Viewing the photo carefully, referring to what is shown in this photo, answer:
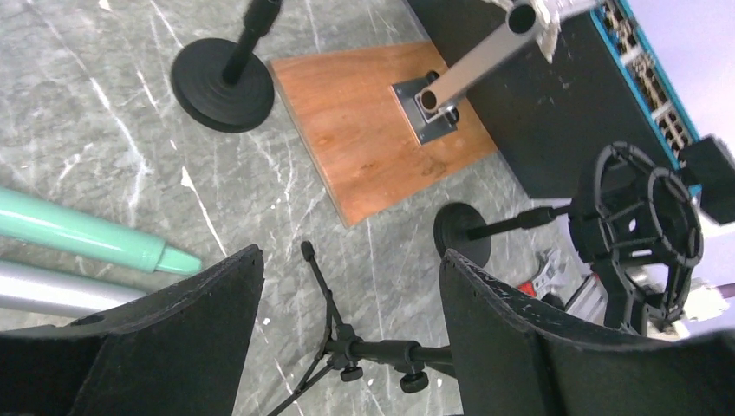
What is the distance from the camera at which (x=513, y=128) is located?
0.592 metres

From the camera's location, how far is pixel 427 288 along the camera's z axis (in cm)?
50.9

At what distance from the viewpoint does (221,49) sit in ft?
1.346

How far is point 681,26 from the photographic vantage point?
537 millimetres

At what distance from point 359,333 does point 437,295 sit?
0.446ft

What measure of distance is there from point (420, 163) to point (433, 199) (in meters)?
0.058

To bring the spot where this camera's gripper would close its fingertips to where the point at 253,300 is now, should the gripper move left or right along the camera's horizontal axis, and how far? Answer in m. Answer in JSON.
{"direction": "left", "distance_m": 0.035}

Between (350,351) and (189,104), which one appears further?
(189,104)

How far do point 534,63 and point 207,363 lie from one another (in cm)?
50.4

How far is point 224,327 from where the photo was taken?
10.9cm

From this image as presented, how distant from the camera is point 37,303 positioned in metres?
0.272

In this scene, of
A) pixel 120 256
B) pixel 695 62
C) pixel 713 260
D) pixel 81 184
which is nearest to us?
pixel 120 256

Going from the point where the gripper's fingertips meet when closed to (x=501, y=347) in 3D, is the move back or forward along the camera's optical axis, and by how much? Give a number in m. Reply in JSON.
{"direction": "back", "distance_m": 0.068}

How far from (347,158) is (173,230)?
0.715ft

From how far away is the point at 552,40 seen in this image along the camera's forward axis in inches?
13.55

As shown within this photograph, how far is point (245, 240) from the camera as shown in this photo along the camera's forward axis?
1.276 ft

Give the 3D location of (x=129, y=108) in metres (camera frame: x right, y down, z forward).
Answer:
(-0.230, -0.099, 0.359)

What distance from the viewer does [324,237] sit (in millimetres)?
441

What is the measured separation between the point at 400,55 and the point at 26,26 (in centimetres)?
44.2

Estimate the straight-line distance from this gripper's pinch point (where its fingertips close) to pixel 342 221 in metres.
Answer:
0.308

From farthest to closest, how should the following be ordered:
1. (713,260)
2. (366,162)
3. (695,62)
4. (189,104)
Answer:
(713,260) → (695,62) → (366,162) → (189,104)

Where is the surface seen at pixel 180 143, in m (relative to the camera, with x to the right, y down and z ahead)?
(-0.188, -0.068, 0.377)

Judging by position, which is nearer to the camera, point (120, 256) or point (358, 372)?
point (120, 256)

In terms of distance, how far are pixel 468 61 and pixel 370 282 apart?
0.289 m

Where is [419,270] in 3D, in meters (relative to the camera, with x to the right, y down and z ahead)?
(0.073, 0.082, 0.509)

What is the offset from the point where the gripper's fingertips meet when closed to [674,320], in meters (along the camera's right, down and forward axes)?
(0.184, 0.046, 0.064)

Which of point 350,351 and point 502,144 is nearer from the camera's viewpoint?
point 350,351
